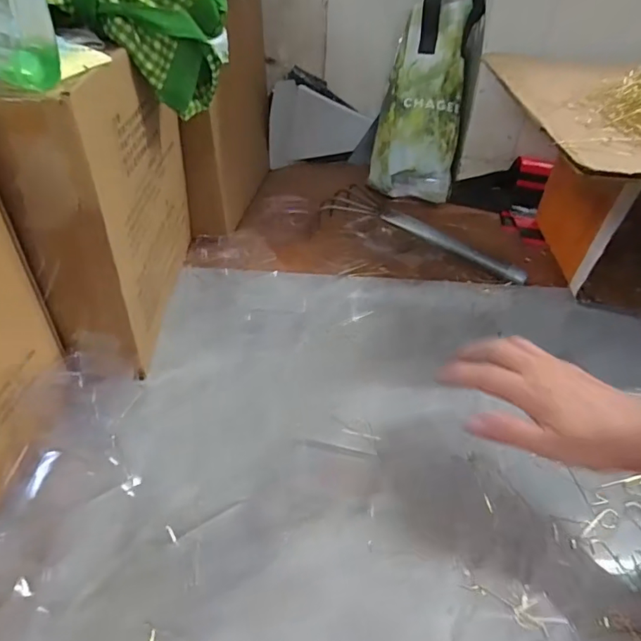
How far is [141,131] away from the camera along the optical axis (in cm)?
47.4

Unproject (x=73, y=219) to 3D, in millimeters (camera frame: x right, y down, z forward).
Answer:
(-193, -79, 394)

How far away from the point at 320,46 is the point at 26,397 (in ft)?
2.489

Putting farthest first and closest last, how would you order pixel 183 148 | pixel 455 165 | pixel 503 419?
pixel 455 165
pixel 183 148
pixel 503 419

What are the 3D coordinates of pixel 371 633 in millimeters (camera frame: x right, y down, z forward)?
(33, 204, 335)

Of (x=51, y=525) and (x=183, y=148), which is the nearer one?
(x=51, y=525)

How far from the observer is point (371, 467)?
431 mm

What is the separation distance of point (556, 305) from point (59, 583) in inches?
22.86

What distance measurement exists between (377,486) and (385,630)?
10.5 cm

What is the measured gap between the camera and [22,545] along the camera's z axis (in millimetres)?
367

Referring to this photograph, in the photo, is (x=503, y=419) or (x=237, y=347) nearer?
(x=503, y=419)

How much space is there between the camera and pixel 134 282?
467 mm

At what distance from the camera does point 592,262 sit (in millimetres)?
600

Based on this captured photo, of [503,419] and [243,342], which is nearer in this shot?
[503,419]

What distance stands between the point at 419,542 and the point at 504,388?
132 millimetres

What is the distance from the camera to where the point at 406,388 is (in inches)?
19.63

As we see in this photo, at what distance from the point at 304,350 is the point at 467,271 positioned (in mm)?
274

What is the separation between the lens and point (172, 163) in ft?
1.937

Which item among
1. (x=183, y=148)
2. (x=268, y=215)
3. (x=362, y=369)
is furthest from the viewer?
(x=268, y=215)

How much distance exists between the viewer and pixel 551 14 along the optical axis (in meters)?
0.709

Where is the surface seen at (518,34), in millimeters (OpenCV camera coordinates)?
(288, -416, 733)

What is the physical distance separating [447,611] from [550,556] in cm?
9.6

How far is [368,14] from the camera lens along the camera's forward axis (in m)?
0.848
